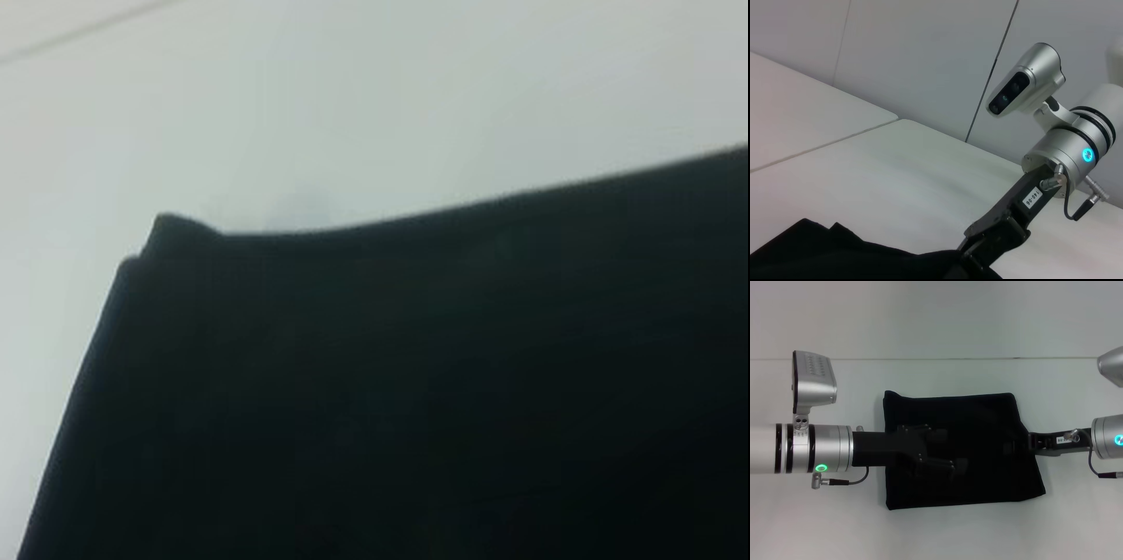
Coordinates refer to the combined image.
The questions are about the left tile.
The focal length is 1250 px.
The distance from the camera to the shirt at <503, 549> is 27 centimetres.
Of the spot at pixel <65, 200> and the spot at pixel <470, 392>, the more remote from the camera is the spot at pixel <65, 200>.
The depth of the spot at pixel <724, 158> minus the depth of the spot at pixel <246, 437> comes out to -6 centimetres.
